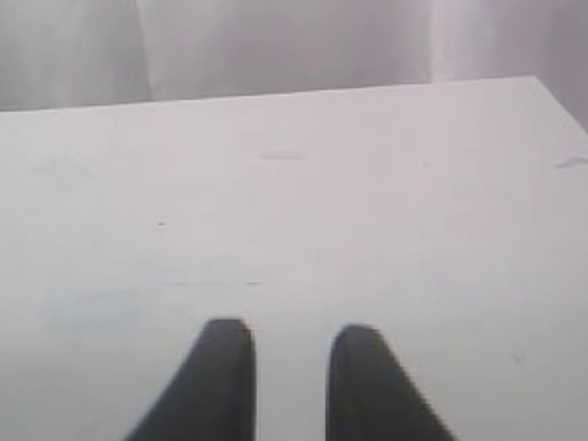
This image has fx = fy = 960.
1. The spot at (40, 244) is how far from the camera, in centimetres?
Looks like 56.6 cm.
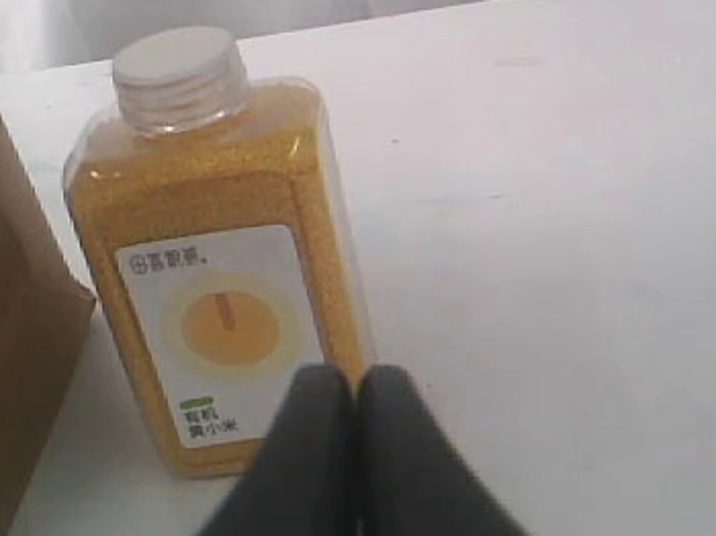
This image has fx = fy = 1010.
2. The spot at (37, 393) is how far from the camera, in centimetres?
Looks like 42.2 cm.
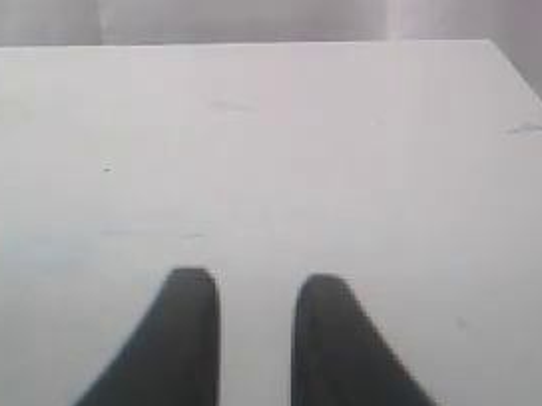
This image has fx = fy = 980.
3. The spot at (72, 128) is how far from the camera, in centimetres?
Looks like 62.5 cm.
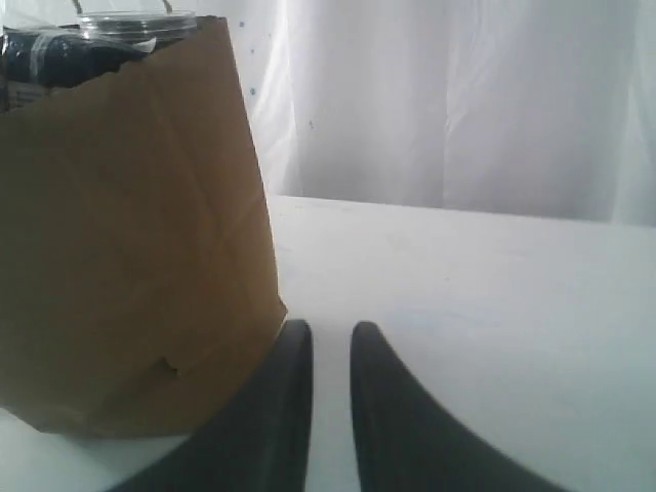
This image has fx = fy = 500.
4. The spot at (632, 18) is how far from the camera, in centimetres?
Looks like 65.8 cm.
